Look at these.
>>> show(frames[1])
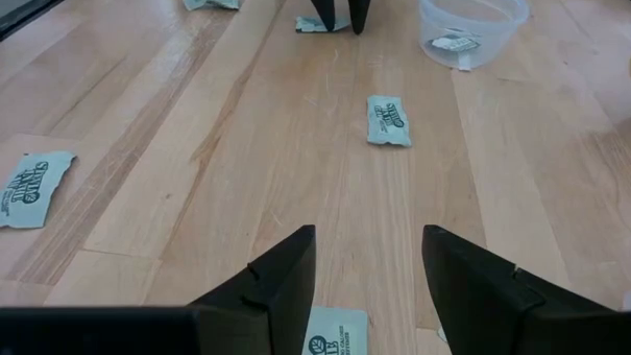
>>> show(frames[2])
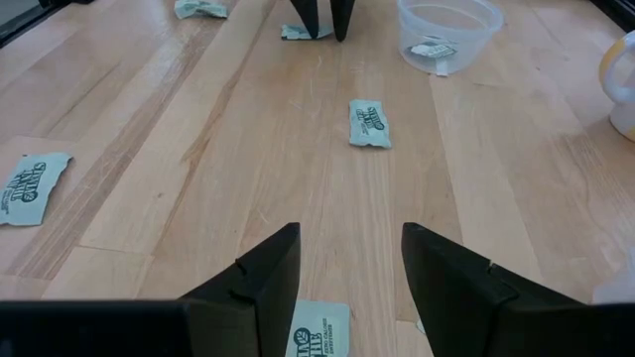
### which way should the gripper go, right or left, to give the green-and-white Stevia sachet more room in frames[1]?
Right

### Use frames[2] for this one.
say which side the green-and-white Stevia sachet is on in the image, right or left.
Left

